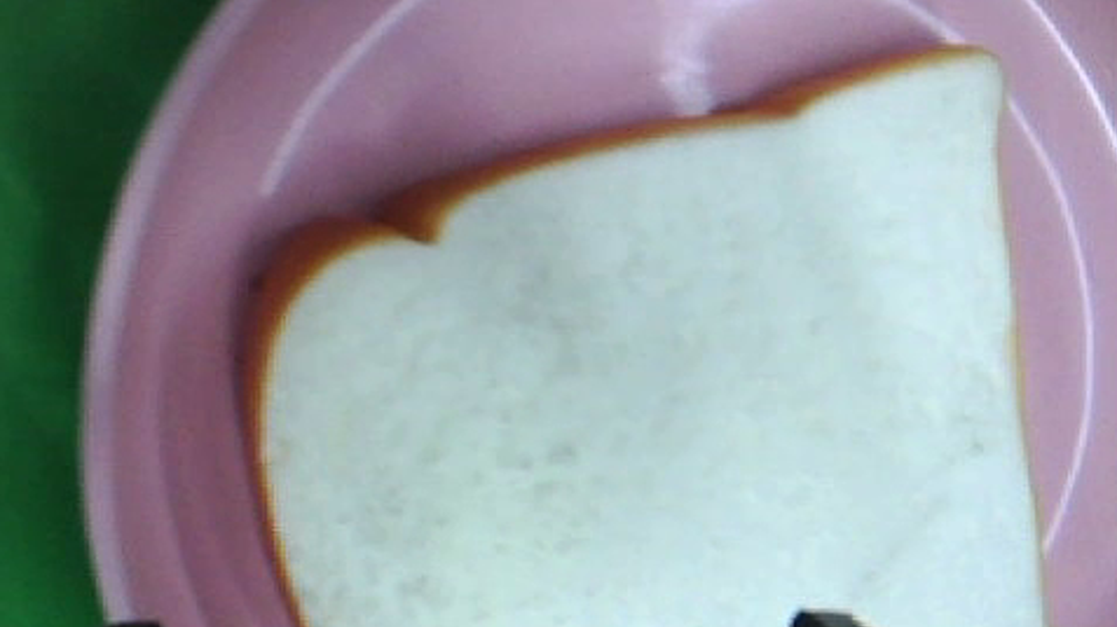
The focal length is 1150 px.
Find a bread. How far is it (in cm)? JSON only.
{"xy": [635, 394], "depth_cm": 17.6}
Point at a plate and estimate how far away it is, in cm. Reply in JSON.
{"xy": [422, 31], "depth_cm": 17.3}
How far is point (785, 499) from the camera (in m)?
0.185
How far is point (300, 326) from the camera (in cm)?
16.8
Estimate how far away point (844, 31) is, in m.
0.188
